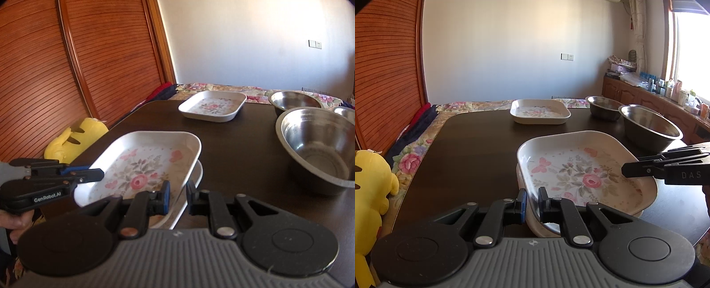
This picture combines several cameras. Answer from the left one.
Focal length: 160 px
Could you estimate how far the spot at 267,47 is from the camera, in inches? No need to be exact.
55 in

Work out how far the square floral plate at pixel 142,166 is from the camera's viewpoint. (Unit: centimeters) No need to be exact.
18 cm

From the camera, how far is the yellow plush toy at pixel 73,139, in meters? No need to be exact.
0.64 m

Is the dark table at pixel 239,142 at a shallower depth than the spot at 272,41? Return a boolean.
true

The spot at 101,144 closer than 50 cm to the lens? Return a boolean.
true

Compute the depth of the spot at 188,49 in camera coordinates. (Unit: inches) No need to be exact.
74 in

